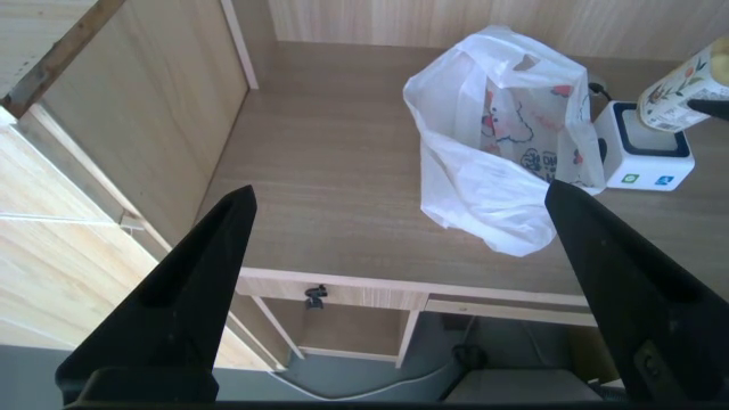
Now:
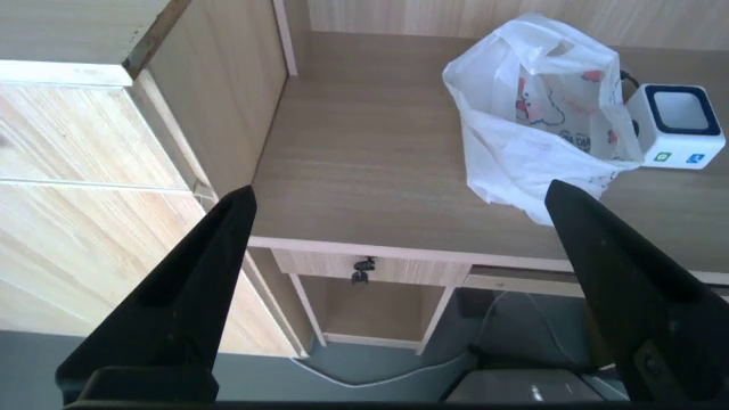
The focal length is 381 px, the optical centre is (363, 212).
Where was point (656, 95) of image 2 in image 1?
[624, 113]
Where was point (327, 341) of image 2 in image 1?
[304, 353]
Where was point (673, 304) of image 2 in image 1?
on the gripper
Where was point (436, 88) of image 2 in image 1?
[398, 103]
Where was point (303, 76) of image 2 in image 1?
[264, 90]
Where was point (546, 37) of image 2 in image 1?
[510, 51]
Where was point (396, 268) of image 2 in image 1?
[353, 293]
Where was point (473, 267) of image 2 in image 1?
[430, 295]
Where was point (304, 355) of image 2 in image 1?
[281, 368]
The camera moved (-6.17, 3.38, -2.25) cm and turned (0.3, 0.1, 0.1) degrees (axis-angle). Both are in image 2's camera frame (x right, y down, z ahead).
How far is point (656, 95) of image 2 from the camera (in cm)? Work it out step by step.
Same point in image 1: (624, 113)
Lens distortion: small
Corrected for the turn = (624, 113) rotated by (-0.3, -0.1, -0.1) degrees = (623, 115)
Parallax in x = 623 - 656 = -33 px
Pixels from centre = 623 - 363 = 260 px
Depth = (focal length * move right - pixels from centre * move ahead) / parallax = (381 * (-6.17) - 260 * (-2.25)) / (-33) = (-2350.77 - (-585)) / (-33) = -1765.77 / (-33) = 53.5 cm
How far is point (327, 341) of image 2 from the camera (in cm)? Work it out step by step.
Same point in image 1: (304, 353)
Lens distortion: small
Corrected for the turn = (304, 353) rotated by (-0.3, -0.1, -0.1) degrees = (303, 355)
Parallax in x = 303 - 327 = -24 px
Pixels from centre = 303 - 363 = -60 px
Depth = (focal length * move right - pixels from centre * move ahead) / parallax = (381 * (-6.17) - (-60) * (-2.25)) / (-24) = (-2350.77 - 135) / (-24) = -2485.77 / (-24) = 103.6 cm
